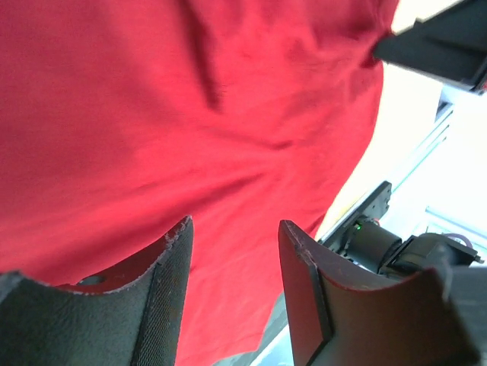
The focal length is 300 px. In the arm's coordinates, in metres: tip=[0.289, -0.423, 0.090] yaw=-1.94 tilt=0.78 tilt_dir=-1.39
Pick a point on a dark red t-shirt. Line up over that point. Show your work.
Dark red t-shirt: at (151, 112)
Where the gripper would land: (169, 172)
Offset right in the picture: about -0.007 m
Offset up in the picture: about 0.041 m
Picture right, in the arm's axes = (cos(yaw), sin(yaw)) = (cos(-1.94), sin(-1.94)) = (-0.361, -0.933)
Picture up, in the arm's axes = (-sin(yaw), cos(yaw)) = (0.933, -0.361)
Move = offset right * picture right + offset up * picture up = -0.007 * (-0.361, -0.933) + 0.041 * (0.933, -0.361) = (0.041, -0.008) m
Target = tip + move = (0.289, -0.423) + (0.041, -0.008) = (0.330, -0.431) m
Distance to move = sqrt(0.041^2 + (-0.008)^2) = 0.042 m
Already lined up (within 0.02 m)? 0.042 >= 0.02, so no
